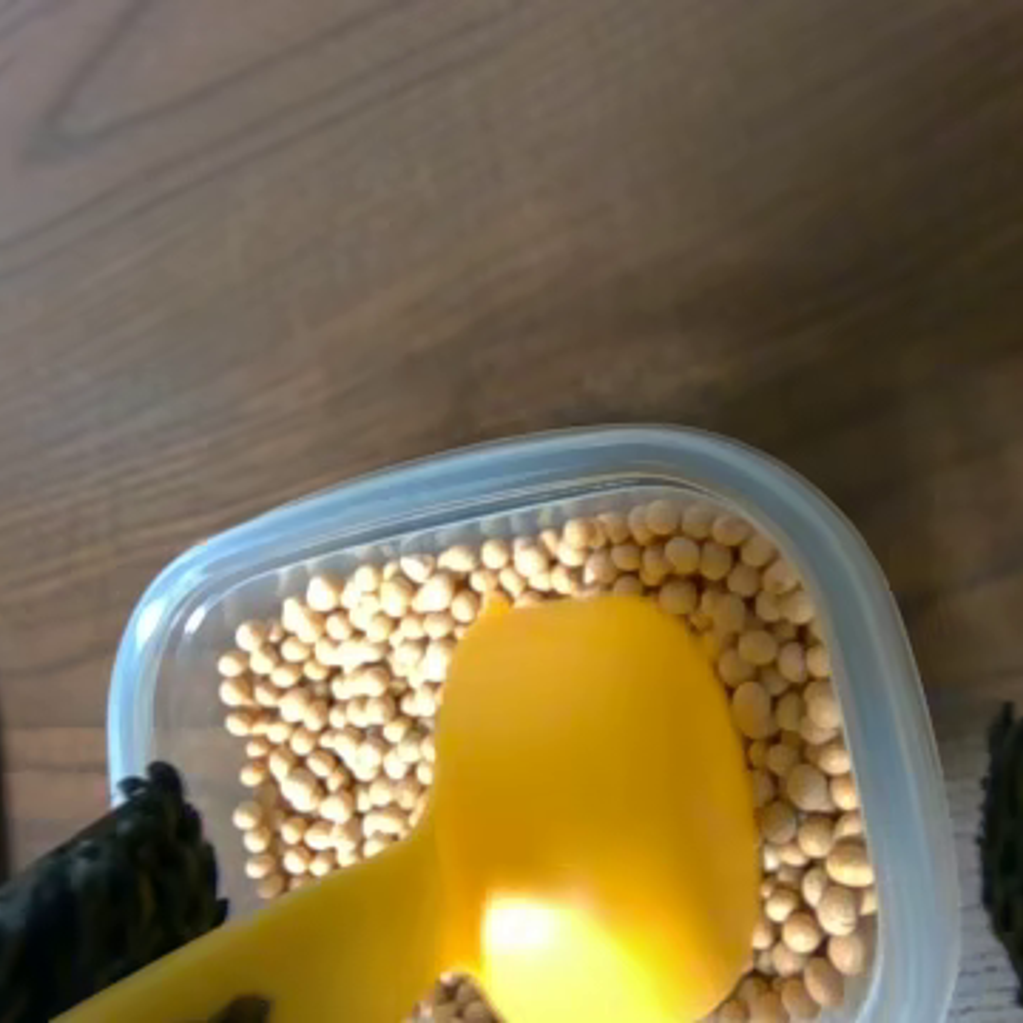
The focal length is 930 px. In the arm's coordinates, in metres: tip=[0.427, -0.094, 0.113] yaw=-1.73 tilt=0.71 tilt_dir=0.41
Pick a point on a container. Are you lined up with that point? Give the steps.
Container: pixel (504, 487)
Where the gripper would land, going straight down: (643, 807)
Gap right in the picture ~ -0.035 m
Gap up in the picture ~ 0.048 m
Picture right, in the arm's axes = (cos(yaw), sin(yaw)) = (cos(-1.73), sin(-1.73)) = (-0.159, -0.987)
Picture up, in the arm's axes = (-sin(yaw), cos(yaw)) = (0.987, -0.159)
Move = gap right * picture right + gap up * picture up = -0.035 * (-0.159, -0.987) + 0.048 * (0.987, -0.159) = (0.053, 0.027) m
Goal = tip + move = (0.427, -0.094) + (0.053, 0.027) = (0.480, -0.067) m
Distance to move = sqrt(0.053**2 + 0.027**2) = 0.059 m
Lined up (within 0.02 m)? 0.059 >= 0.02, so no
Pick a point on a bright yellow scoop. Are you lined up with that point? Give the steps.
Bright yellow scoop: pixel (566, 922)
Where the gripper would land, going straight down: (643, 807)
Gap right in the picture ~ -0.008 m
Gap up in the picture ~ -0.012 m
Picture right, in the arm's axes = (cos(yaw), sin(yaw)) = (cos(-1.73), sin(-1.73)) = (-0.159, -0.987)
Picture up, in the arm's axes = (-sin(yaw), cos(yaw)) = (0.987, -0.159)
Move = gap right * picture right + gap up * picture up = -0.008 * (-0.159, -0.987) + (-0.012) * (0.987, -0.159) = (-0.011, 0.010) m
Goal = tip + move = (0.427, -0.094) + (-0.011, 0.010) = (0.416, -0.084) m
Distance to move = sqrt((-0.011)**2 + 0.010**2) = 0.015 m
Lined up (within 0.02 m)? 0.015 < 0.02, so yes
